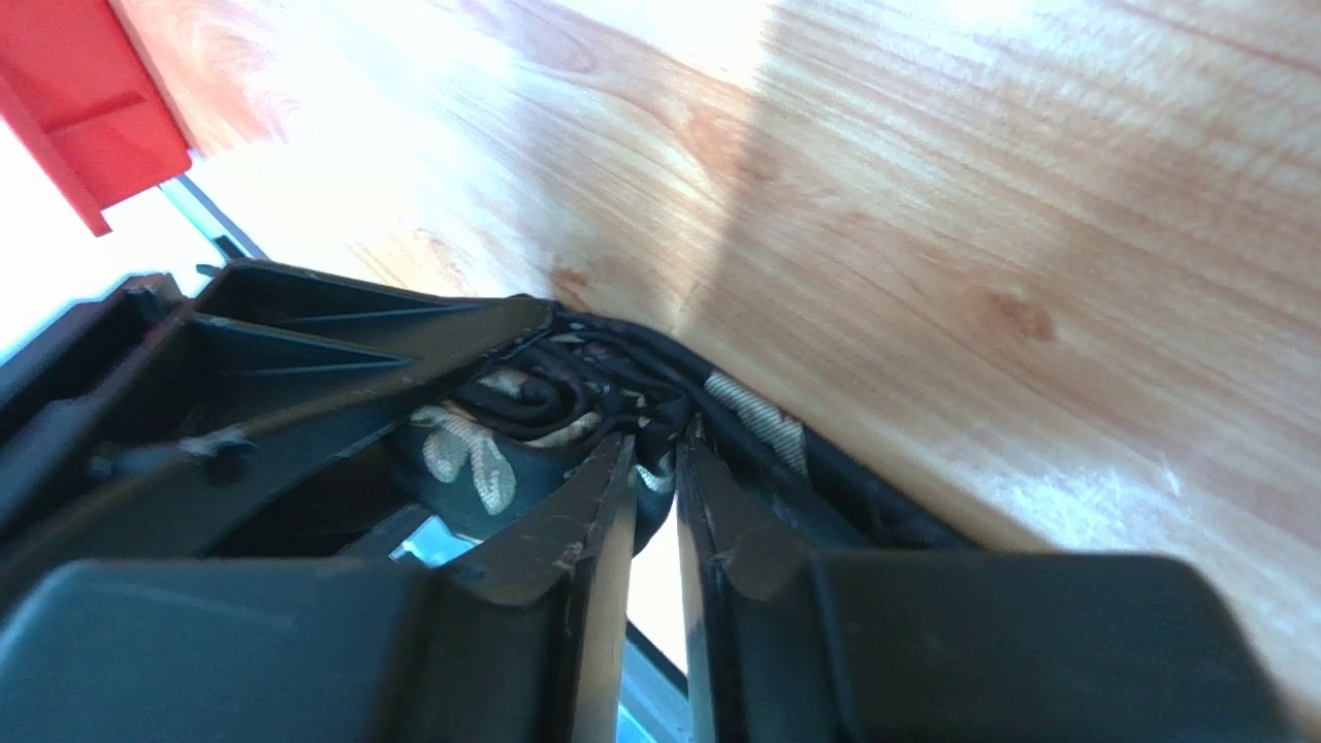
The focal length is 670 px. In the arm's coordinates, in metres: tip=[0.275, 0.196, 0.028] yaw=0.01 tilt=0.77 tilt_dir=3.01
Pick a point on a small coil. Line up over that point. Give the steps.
Small coil: pixel (512, 411)
Going straight down, the gripper lands at: (649, 445)
Error right in the image ~ -0.026 m
Error up in the image ~ 0.006 m
Image right, in the arm's axes = (cos(yaw), sin(yaw)) = (cos(0.01), sin(0.01)) = (1.000, 0.010)
Image up, in the arm's axes = (-sin(yaw), cos(yaw)) = (-0.010, 1.000)
Move = error right * image right + error up * image up = -0.026 * (1.000, 0.010) + 0.006 * (-0.010, 1.000) = (-0.026, 0.006) m
New position = tip + move = (0.275, 0.196) + (-0.026, 0.006) = (0.249, 0.202) m
Length of the move = sqrt((-0.026)**2 + 0.006**2) = 0.027 m
Lined up before the move (within 0.02 m)? 0.027 >= 0.02, so no
